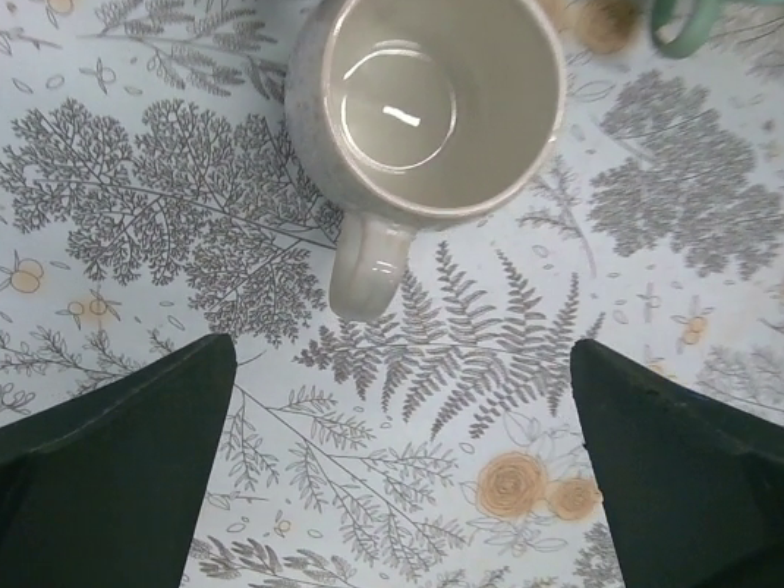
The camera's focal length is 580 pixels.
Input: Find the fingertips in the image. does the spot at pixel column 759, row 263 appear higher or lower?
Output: Higher.
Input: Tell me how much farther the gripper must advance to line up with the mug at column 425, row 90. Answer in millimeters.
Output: 149 mm.
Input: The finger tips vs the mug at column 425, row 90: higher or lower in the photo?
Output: Lower.
